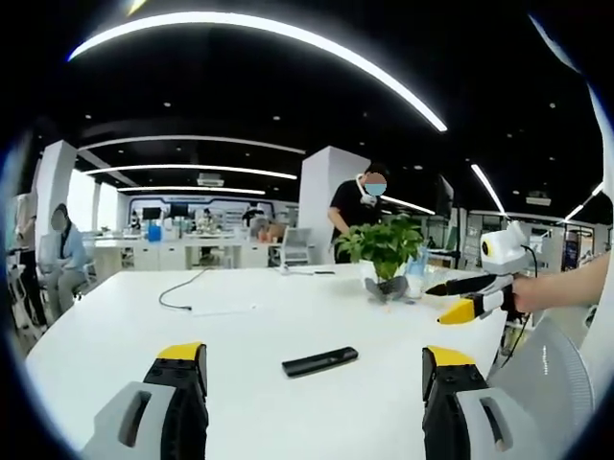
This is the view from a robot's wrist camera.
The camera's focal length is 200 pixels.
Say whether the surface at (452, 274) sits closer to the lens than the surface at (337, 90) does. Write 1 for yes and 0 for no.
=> 1
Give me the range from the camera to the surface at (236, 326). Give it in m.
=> 0.45 m.
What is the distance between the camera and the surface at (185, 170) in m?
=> 4.06 m.
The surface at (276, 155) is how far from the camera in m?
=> 4.05 m.
